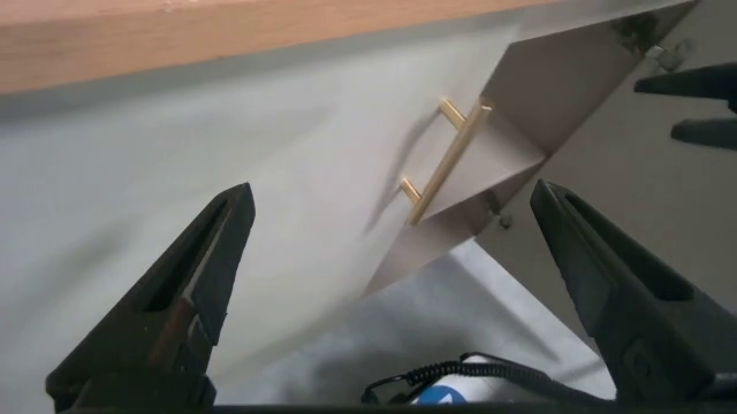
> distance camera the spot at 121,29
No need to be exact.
about 90 mm
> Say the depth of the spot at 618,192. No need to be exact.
about 611 mm
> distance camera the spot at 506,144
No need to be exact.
about 662 mm
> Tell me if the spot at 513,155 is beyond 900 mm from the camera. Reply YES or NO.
NO
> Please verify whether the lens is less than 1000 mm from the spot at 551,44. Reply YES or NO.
YES
